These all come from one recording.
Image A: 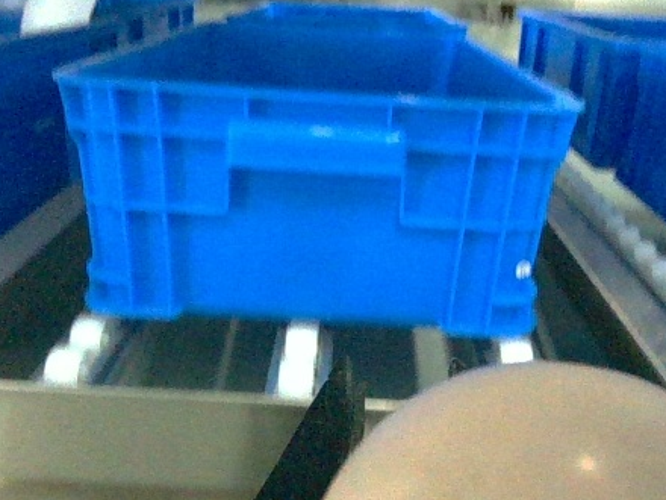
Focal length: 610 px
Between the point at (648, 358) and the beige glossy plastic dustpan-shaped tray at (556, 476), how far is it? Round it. 37 centimeters
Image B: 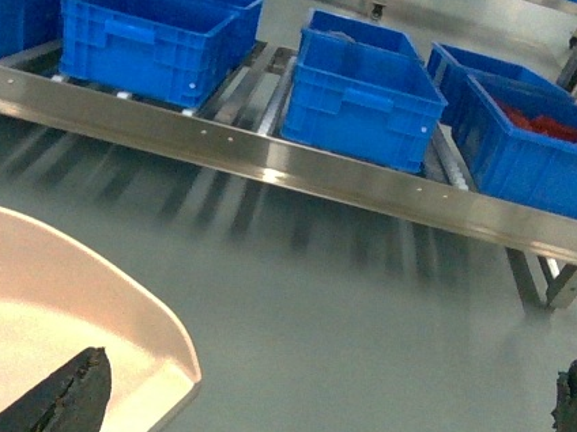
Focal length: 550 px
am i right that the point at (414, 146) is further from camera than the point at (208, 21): no
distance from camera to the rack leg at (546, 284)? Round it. 158 centimeters
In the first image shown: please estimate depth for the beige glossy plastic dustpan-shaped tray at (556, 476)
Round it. 7 centimeters
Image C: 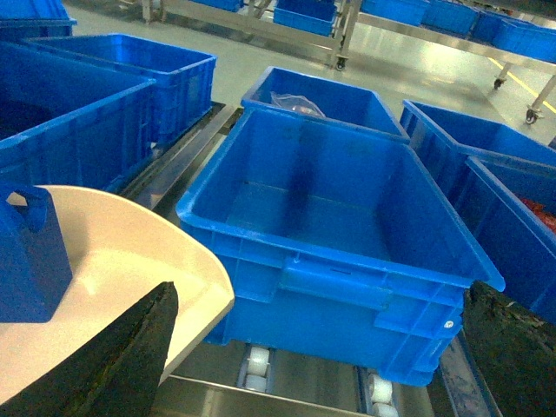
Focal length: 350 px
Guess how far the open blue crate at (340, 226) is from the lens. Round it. 68 centimeters
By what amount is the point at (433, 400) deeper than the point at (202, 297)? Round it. 14 centimeters
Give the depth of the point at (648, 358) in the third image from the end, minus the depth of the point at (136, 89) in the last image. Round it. -22 centimeters
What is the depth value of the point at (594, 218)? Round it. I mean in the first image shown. 60 centimeters
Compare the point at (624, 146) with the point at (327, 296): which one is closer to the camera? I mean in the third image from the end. the point at (327, 296)
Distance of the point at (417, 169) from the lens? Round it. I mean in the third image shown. 58 centimeters
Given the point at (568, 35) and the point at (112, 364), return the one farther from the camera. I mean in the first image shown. the point at (568, 35)
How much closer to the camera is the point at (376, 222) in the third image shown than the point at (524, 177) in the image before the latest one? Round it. 44 centimeters
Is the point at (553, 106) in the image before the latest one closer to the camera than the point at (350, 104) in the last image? no
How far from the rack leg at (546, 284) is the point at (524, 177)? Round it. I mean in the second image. 58 centimeters
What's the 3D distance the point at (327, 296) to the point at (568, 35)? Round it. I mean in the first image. 67 centimeters
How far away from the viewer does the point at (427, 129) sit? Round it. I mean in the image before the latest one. 115 centimeters
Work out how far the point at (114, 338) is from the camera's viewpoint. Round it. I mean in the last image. 7 centimeters
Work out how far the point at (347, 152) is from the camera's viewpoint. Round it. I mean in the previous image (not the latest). 119 centimeters
